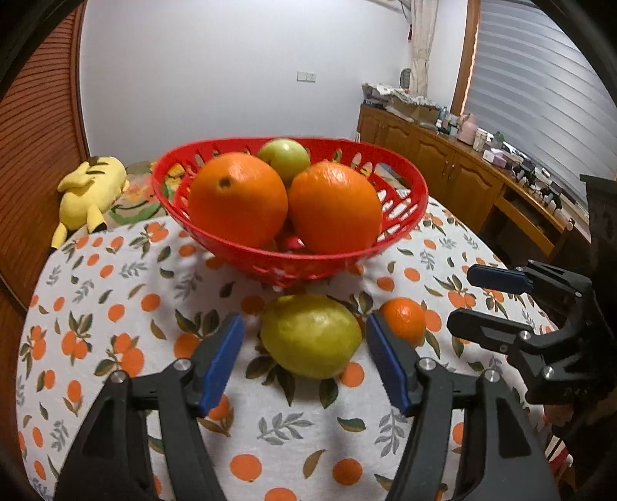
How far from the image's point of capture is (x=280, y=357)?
139 millimetres

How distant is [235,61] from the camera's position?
4.351 feet

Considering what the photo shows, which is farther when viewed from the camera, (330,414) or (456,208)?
(456,208)

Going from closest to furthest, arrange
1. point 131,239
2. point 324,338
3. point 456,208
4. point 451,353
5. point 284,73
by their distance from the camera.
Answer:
1. point 324,338
2. point 451,353
3. point 131,239
4. point 456,208
5. point 284,73

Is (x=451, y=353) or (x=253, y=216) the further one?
(x=451, y=353)

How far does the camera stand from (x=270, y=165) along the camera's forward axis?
0.197 m

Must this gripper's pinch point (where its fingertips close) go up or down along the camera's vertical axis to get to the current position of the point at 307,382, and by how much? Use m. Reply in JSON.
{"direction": "down", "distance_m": 0.060}

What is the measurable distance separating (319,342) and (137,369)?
151 mm

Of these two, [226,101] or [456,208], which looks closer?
[456,208]

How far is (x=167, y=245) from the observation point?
24.2 cm

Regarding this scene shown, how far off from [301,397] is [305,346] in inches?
2.14

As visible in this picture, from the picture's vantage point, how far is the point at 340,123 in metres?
2.058

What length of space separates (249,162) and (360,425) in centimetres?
20.3

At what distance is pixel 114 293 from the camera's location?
0.599 feet

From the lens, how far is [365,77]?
1746mm

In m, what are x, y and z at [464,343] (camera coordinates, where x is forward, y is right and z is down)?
(0.191, 0.161, 0.090)

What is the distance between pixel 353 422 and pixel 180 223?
178 millimetres

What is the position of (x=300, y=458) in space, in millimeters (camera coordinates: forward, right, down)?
(115, -4, 135)

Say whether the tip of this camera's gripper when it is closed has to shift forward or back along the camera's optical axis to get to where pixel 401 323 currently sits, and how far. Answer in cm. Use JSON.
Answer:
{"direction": "forward", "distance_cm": 2.9}

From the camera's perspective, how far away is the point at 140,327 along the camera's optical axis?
16.6 cm

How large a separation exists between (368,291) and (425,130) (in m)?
1.650

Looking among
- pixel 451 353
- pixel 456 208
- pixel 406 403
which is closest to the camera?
pixel 406 403

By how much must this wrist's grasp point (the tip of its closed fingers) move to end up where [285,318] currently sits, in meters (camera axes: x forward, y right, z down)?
(0.010, -0.013, 0.003)

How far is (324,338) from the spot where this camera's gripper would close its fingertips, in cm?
1.7

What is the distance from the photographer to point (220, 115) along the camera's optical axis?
63.78 inches

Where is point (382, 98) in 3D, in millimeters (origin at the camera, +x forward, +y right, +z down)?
(1660, 663, -1372)

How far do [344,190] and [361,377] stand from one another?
146 mm
